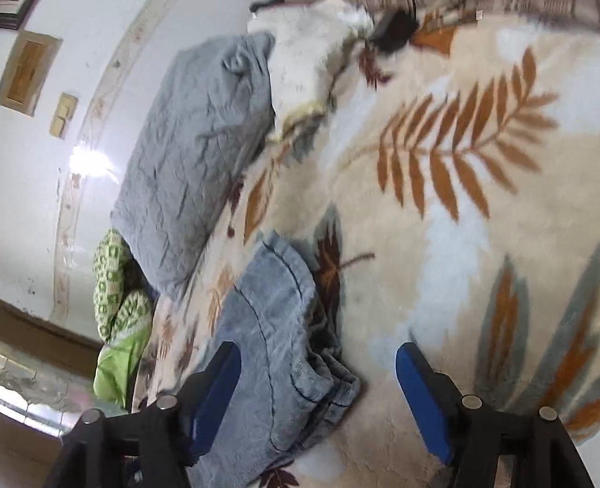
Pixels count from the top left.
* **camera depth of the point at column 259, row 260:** 25.3 cm
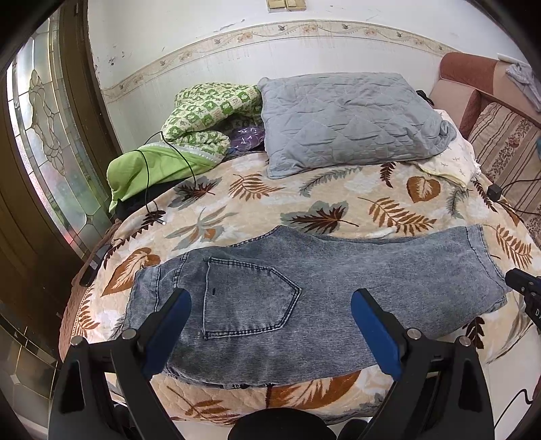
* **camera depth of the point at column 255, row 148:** 74.0 cm
